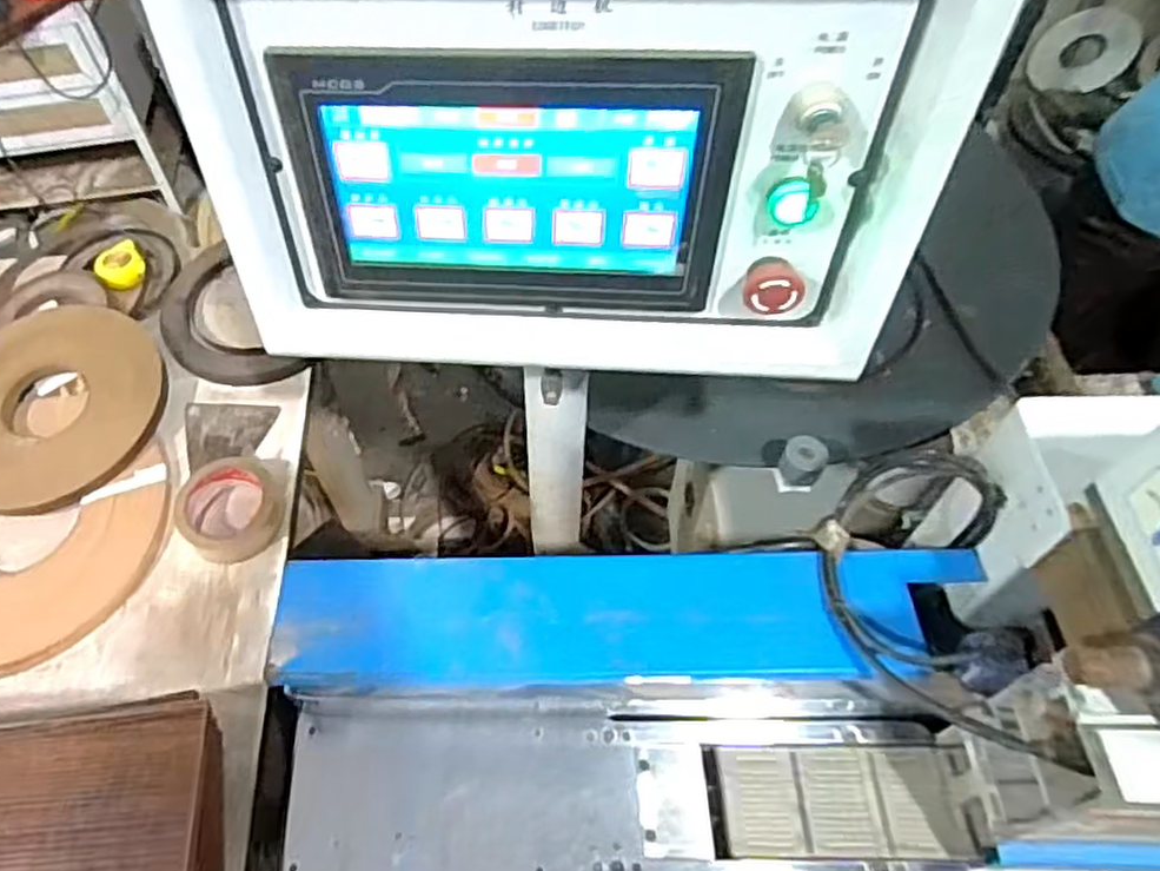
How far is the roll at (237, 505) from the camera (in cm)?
84.2
